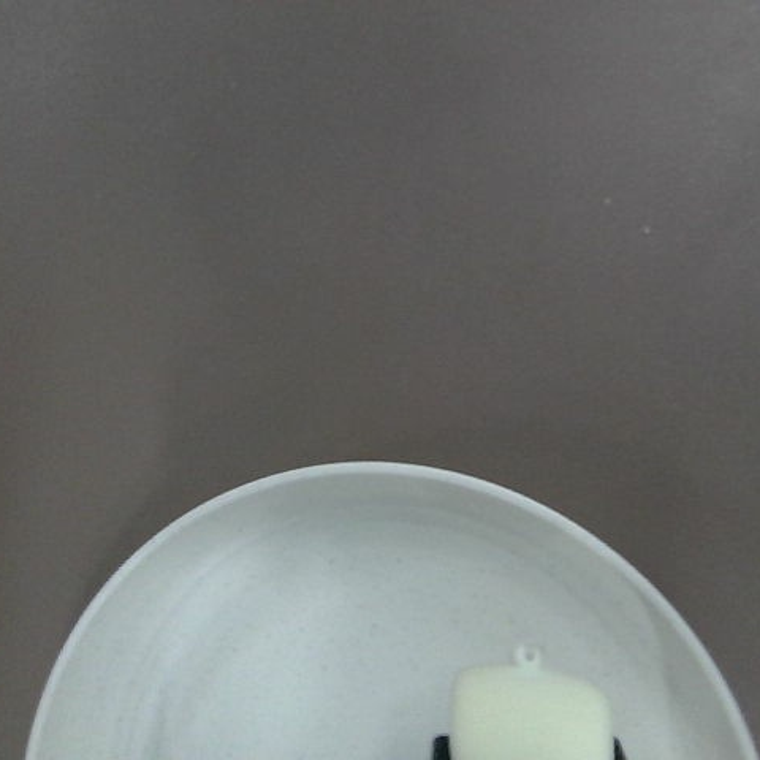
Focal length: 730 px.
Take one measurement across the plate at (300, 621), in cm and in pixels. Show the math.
True span ≈ 15.5 cm
Edge pixels: (86, 611), (675, 611)
Span in pixels = 675 − 86 = 589 px
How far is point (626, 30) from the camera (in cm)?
22.1
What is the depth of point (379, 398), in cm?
22.2
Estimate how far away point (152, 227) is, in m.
0.237
